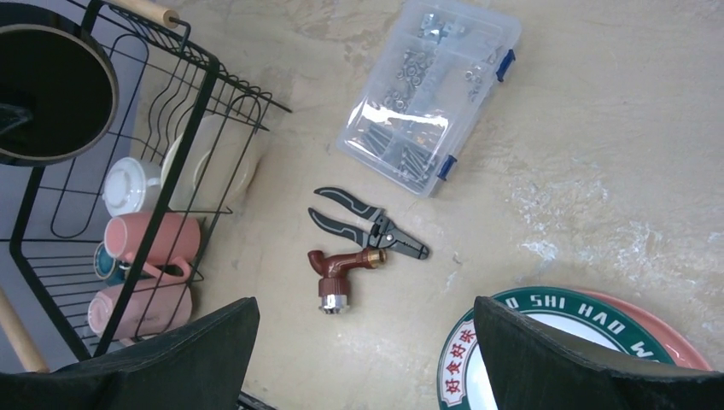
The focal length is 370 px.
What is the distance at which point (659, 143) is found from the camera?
33.5 centimetres

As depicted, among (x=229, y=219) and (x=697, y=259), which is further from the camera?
(x=229, y=219)

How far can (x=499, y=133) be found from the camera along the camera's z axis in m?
0.40

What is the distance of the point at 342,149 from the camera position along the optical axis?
458 millimetres

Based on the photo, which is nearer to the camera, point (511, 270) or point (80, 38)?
point (511, 270)

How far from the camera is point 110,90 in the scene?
520 mm

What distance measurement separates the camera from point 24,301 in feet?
2.08

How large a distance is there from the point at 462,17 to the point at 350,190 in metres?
0.24

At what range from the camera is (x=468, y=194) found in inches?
16.25

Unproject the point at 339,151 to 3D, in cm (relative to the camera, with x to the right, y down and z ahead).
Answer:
(-3.9, -7.8, 49.8)

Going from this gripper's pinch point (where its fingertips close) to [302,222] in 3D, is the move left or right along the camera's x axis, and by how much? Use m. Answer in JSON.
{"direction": "left", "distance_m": 0.089}

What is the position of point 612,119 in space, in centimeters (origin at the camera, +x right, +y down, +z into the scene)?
(23.6, -8.7, 35.4)

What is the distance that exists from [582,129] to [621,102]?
1.56 inches

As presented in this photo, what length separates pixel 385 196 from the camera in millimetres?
460

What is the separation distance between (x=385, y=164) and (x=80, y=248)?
2.027 feet

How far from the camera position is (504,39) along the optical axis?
36.9cm

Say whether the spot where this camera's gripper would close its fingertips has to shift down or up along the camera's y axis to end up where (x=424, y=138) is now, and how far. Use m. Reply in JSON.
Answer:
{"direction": "up", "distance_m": 0.116}

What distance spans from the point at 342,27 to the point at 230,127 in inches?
8.17

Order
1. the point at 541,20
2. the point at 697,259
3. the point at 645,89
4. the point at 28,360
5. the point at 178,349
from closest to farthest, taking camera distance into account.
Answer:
1. the point at 178,349
2. the point at 697,259
3. the point at 645,89
4. the point at 541,20
5. the point at 28,360

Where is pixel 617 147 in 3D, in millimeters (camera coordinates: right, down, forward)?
(238, -60, 350)

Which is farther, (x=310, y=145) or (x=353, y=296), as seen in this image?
(x=310, y=145)

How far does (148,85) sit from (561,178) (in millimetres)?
748

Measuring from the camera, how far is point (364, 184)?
1.562 ft

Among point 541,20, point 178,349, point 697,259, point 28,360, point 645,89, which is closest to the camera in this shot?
point 178,349

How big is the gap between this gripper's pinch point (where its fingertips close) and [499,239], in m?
0.28

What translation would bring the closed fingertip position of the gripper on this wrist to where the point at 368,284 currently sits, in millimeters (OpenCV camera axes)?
(2, 57, 316)

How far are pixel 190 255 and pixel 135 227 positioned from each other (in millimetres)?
95
